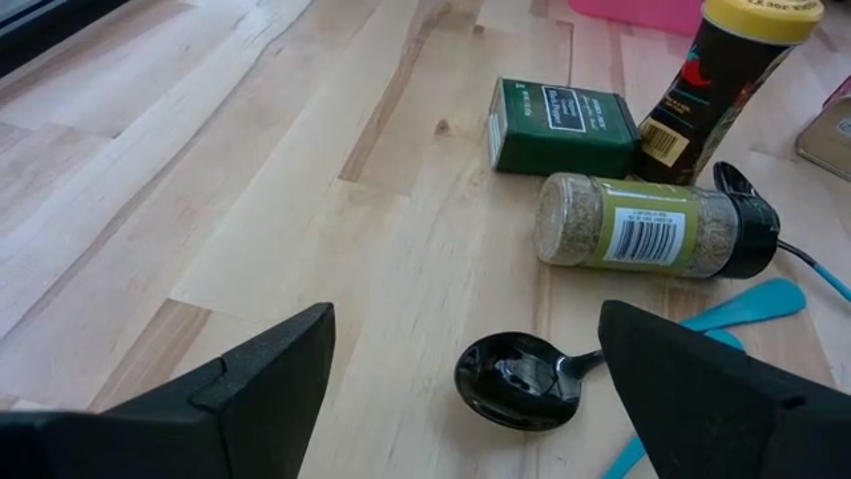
Which side of the yellow-lidded jar at (725, 80) do I nudge, left or right, so it ends up closer to the middle of the image? Answer: Right
If you push the herb jar at (638, 230) sideways from its right side, as seen from the camera, does it move toward the gripper or away from the gripper? Answer: Toward the gripper
Which direction, left or right from the camera's perspective, does the black spoon at (519, 383) travel if someone pushes it directly toward the yellow-lidded jar at (725, 80)? Answer: Right
